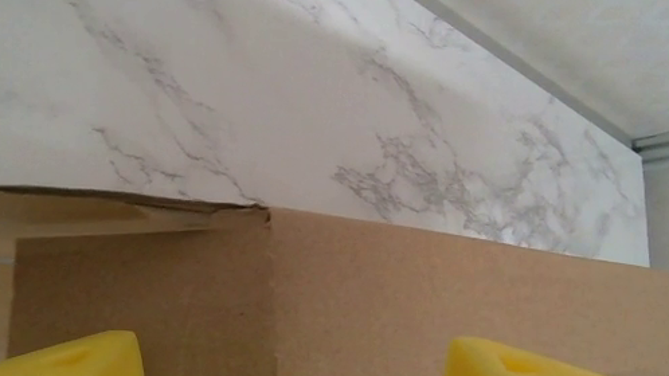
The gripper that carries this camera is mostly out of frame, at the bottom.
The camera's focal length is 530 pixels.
- Would the box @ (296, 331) remain out ahead of the end effector after it moves 0.9 inches forward? Return a boolean.
= False
